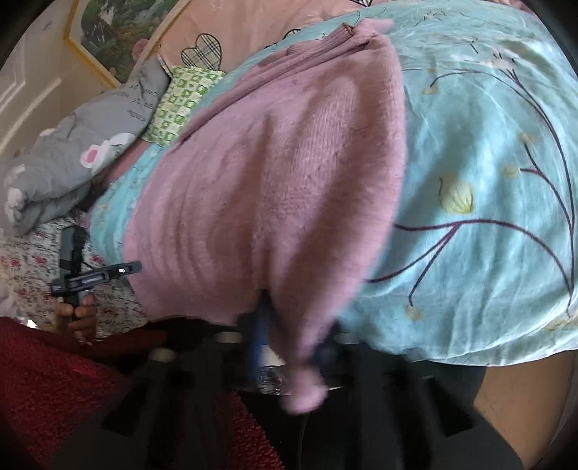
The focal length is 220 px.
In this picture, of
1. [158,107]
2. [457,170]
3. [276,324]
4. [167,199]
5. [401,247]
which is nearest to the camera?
[457,170]

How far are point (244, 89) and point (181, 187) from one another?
0.196 meters

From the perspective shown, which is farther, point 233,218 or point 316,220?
point 233,218

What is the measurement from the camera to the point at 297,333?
99mm

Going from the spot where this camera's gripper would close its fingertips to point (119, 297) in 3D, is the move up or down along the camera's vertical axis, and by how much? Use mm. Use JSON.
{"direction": "down", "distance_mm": 157}

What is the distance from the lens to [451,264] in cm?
7.0

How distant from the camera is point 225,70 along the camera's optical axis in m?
0.642

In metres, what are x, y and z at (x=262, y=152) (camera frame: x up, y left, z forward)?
(0.060, 0.017, 0.147)

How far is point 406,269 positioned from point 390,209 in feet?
0.084

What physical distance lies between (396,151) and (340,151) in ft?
0.085

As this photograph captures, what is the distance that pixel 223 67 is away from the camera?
0.629 metres

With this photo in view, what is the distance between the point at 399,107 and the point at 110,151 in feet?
2.708

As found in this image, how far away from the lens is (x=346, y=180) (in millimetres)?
86

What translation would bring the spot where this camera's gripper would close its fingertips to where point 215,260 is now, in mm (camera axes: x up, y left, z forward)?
(20, 55, 35)

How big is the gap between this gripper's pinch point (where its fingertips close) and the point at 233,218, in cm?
6.5

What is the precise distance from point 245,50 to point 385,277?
32.40 inches

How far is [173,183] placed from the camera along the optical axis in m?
0.252

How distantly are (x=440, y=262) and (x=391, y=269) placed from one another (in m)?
0.022

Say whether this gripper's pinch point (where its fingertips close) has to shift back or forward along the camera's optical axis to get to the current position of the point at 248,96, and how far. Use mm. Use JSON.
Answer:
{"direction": "forward", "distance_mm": 158}

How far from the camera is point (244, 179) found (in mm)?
152

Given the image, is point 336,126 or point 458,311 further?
point 336,126

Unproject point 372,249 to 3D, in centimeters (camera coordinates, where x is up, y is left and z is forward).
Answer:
(-0.4, -3.2, 7.8)

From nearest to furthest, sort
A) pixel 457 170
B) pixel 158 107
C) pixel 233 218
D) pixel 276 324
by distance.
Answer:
pixel 457 170, pixel 276 324, pixel 233 218, pixel 158 107

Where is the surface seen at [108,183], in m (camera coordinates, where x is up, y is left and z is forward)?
(0.226, 0.726, 0.670)

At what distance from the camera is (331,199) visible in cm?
9.0

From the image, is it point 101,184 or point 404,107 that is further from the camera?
point 101,184

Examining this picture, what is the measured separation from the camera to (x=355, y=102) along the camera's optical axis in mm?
98
